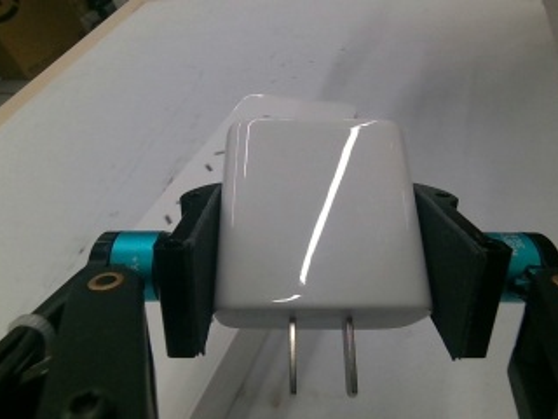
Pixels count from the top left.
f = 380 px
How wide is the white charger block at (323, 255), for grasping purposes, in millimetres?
49 millimetres.
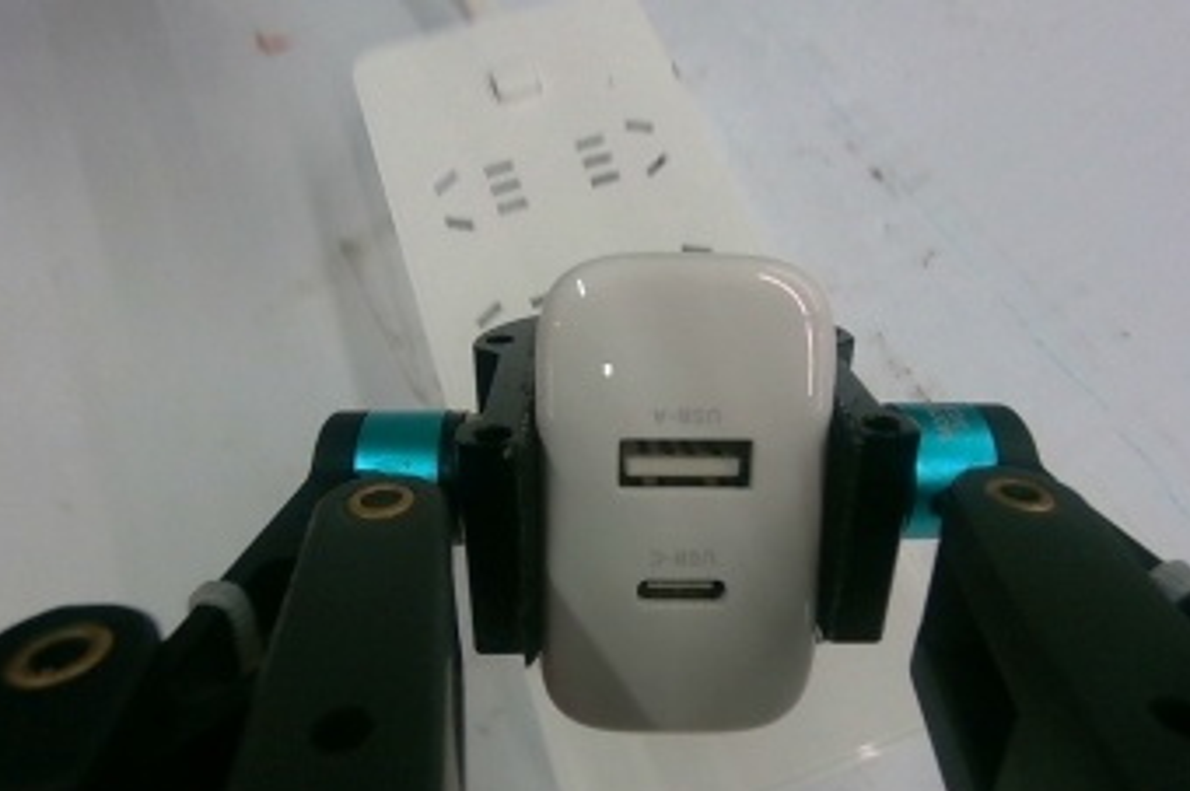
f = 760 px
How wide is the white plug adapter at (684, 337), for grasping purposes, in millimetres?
33 millimetres.
